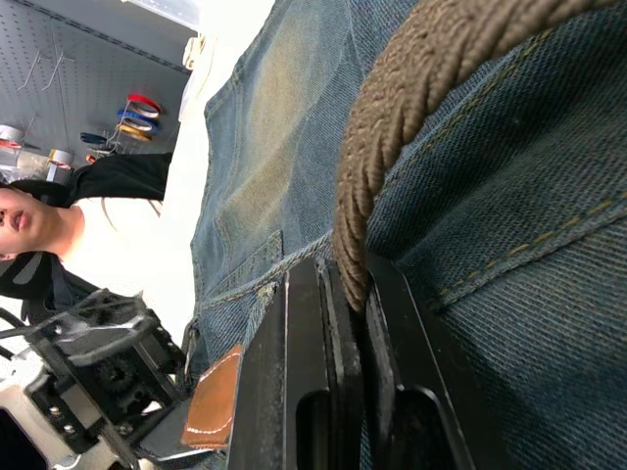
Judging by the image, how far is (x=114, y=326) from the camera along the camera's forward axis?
0.18 meters

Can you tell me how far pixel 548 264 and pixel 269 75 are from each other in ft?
0.86

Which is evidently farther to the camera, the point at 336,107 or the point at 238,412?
the point at 336,107

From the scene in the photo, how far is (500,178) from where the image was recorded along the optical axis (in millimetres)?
86

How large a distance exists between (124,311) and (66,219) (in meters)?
1.11

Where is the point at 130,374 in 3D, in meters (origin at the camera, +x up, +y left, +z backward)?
(-0.066, 0.084, -0.175)

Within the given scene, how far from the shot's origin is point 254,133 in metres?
0.29

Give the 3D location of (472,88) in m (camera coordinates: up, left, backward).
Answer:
(0.033, -0.036, -0.087)

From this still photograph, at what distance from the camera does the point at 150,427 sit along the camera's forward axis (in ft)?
0.57

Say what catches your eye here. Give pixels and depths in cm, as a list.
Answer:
- strap (412, 109): 6.3 cm

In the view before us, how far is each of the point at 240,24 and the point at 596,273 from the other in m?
0.46

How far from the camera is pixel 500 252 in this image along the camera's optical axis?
0.08m

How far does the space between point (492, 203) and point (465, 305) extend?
0.02m

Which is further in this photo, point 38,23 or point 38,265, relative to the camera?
point 38,265

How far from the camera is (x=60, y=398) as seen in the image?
0.16 metres

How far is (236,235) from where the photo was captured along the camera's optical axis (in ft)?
0.87

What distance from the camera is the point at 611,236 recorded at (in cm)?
6.6

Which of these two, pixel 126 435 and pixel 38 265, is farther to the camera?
pixel 38 265
